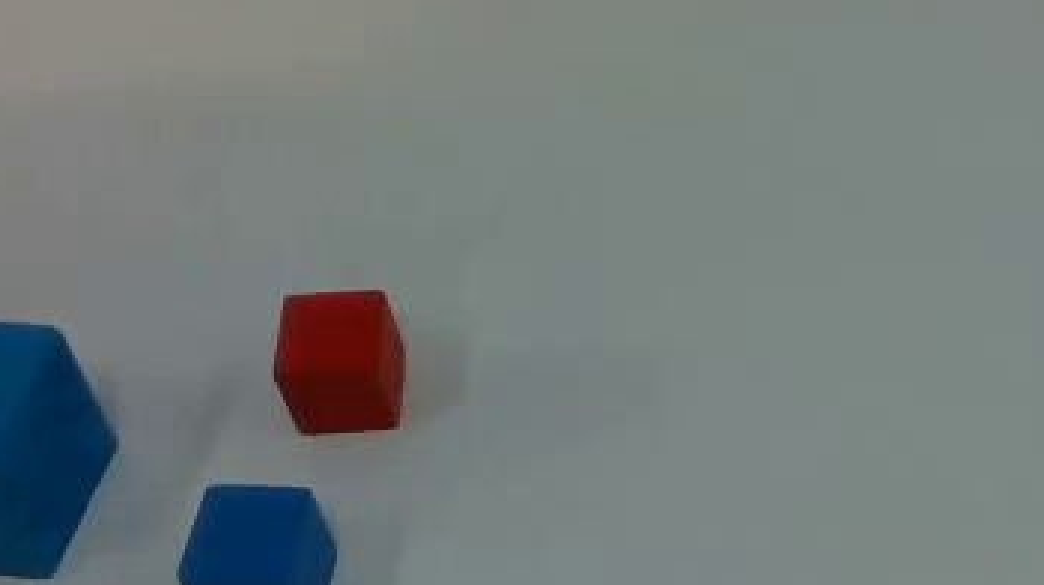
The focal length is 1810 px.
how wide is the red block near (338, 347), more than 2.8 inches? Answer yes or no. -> No.
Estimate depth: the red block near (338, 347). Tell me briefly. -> That's 20.0 inches.
